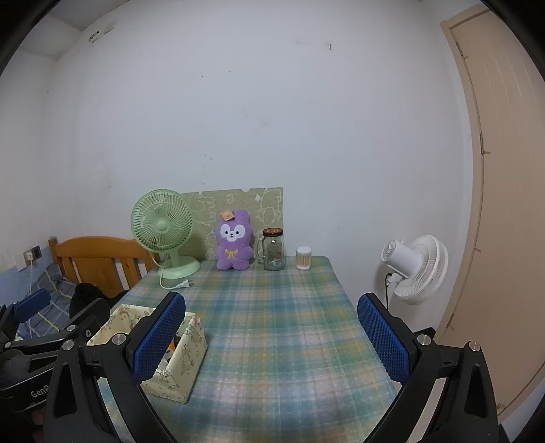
Q: I need the actual distance from the spot at pixel (277,168) to the spot at pixel (426,290), not the on-screen one.
A: 70.7 centimetres
Q: From where this photo was taken, how far away is the spot at pixel (272,92)?
A: 66.1 centimetres
Q: How far off is the spot at pixel (191,100) from whoever took this picture?
A: 66.1 centimetres
Q: What's the z-distance of the spot at pixel (137,312) from the camera?
A: 36.4 centimetres
Q: Could you estimate how much farther the spot at pixel (391,302) is from the camera than the spot at pixel (426,290)?
A: 36.8 centimetres
Q: Estimate the distance that separates the spot at pixel (139,163) and the spot at pixel (391,302).
A: 138.6 centimetres
